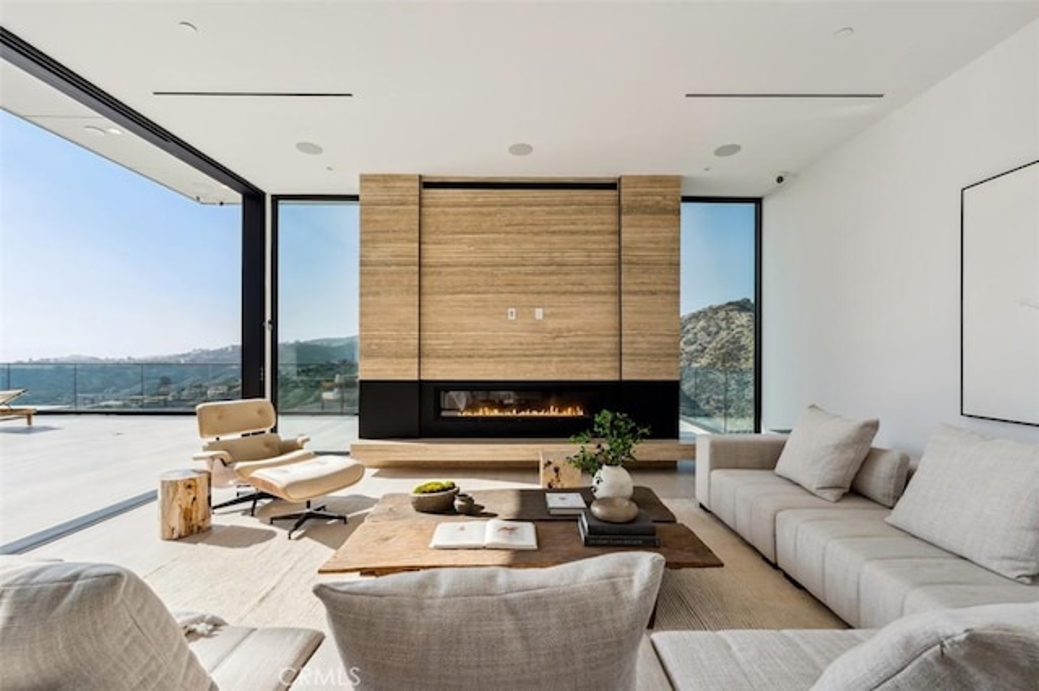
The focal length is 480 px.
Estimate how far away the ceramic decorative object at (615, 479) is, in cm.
245.9
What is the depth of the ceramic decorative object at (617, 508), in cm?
226.6
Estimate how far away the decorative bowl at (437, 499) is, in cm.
257.0
